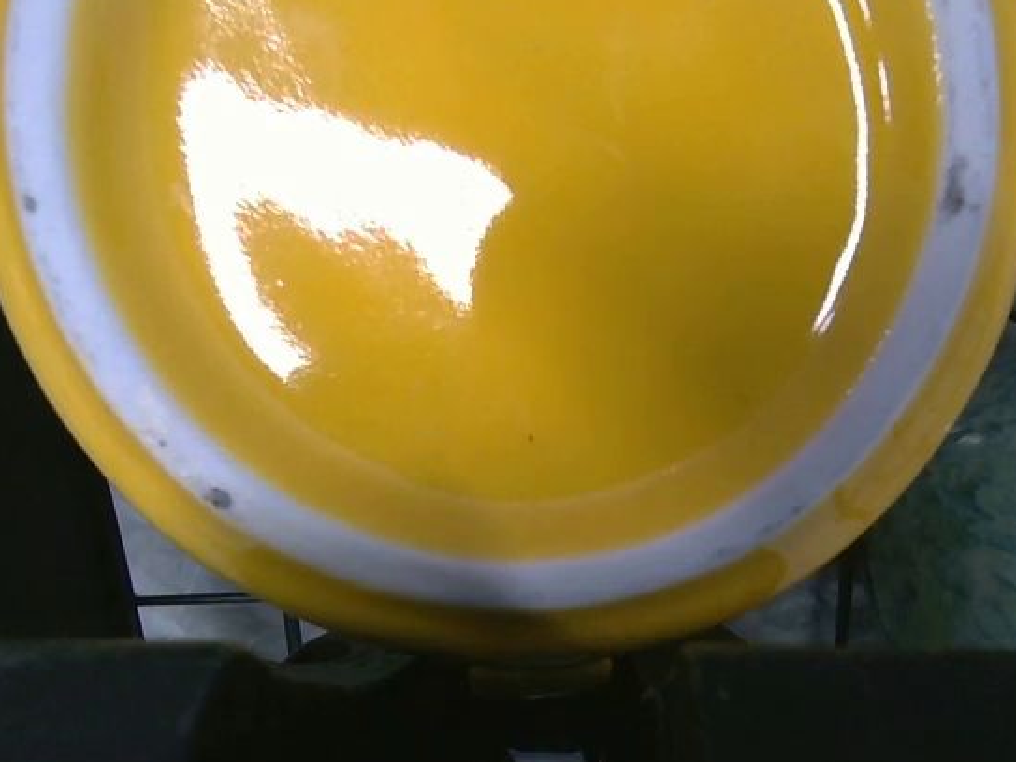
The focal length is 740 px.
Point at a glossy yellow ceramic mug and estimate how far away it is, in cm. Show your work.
Location: (509, 319)
Endpoints: (10, 320), (1001, 320)
Span in pixels = 1001 - 10 = 991 px
Real span ≈ 9.1 cm
Distance from the camera = focal length * real span / span in pixels = 740 * 9.1 / 991 = 6.8 cm
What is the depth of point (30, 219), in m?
0.06
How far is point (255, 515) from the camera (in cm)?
6.5
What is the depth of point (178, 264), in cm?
6.8
